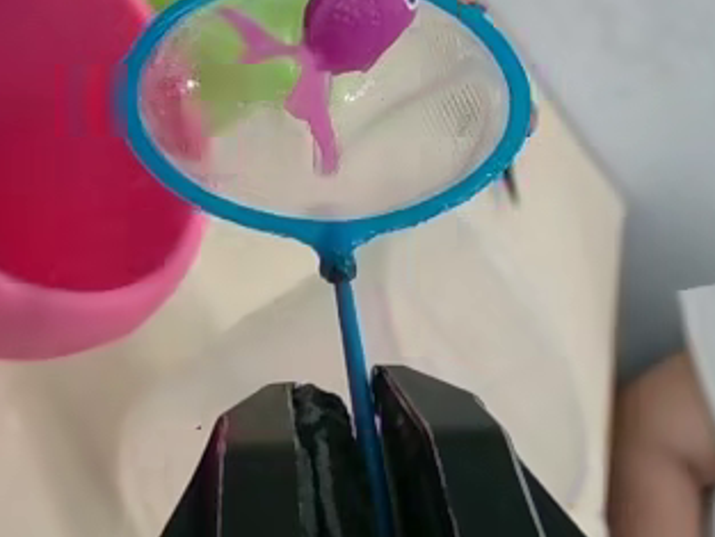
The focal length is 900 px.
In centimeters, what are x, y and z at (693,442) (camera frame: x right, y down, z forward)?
(23.6, 12.4, 64.6)

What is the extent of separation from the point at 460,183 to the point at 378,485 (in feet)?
0.285

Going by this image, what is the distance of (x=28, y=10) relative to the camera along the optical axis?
214 millimetres

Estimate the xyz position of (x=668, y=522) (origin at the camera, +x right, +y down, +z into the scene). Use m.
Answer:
(0.216, 0.178, 0.634)

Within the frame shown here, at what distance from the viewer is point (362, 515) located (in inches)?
2.84

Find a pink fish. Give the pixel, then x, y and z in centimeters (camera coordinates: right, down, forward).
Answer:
(348,21), at (-0.2, -4.8, 17.8)

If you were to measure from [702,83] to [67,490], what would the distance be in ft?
2.205

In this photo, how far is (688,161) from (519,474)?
801 millimetres

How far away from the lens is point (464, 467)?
0.231ft

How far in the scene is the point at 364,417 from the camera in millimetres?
90

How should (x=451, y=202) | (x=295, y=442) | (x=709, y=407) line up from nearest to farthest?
(x=295, y=442), (x=451, y=202), (x=709, y=407)

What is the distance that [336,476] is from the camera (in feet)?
0.251

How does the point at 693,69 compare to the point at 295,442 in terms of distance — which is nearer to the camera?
the point at 295,442

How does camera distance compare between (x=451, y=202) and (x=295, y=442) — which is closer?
(x=295, y=442)

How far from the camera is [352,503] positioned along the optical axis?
7.4cm

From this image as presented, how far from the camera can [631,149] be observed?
2.693 feet

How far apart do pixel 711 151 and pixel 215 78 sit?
0.719 metres

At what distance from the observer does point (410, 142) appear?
16.7 centimetres
